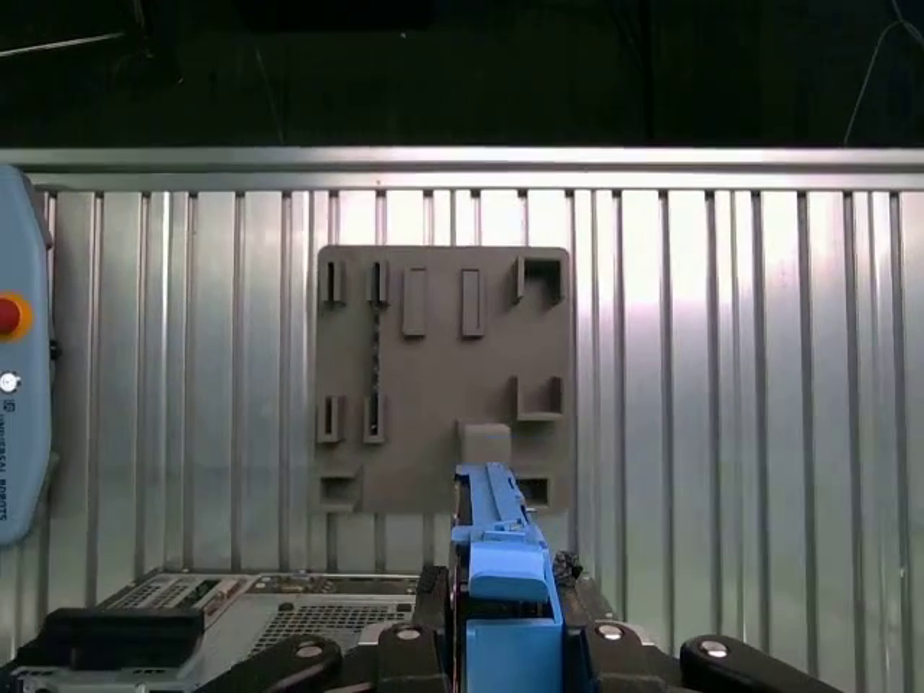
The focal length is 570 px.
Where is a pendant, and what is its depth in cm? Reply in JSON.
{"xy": [16, 363], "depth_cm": 42.7}
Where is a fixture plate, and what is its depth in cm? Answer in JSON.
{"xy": [441, 374], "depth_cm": 46.3}
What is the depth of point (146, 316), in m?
0.472
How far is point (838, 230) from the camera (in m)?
0.478
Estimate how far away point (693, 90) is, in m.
1.319
